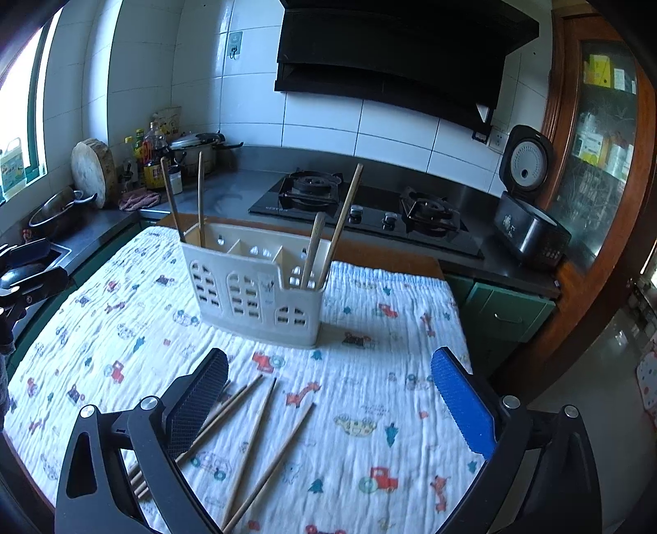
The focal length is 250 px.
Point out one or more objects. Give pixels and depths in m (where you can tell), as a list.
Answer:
- pot [193,152]: 0.870 m
- white three-compartment utensil holder [257,287]: 0.293 m
- round chopping board [93,166]
- rice cooker [526,213]: 0.647 m

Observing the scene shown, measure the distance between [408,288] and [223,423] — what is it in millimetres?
410

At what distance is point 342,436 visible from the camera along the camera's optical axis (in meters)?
0.257

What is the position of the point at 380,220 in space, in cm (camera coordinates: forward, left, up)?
(77.4, -16.6, 18.8)

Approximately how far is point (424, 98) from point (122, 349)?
3.869 ft

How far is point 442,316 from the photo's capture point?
0.441 meters

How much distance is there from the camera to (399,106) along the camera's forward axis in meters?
0.840

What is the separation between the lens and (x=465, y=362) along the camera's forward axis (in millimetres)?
361

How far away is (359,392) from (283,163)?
103.2 centimetres

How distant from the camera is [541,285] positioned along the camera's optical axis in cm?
64.4

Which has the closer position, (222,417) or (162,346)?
(222,417)

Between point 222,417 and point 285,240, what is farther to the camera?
point 285,240

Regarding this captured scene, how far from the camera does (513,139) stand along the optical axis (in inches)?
26.09

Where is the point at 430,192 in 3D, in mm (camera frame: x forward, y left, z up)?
(1021, -463, 393)

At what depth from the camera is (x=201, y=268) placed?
0.295m

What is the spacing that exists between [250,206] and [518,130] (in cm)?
103.9

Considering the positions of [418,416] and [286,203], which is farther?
[286,203]

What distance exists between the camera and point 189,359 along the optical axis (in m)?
0.305
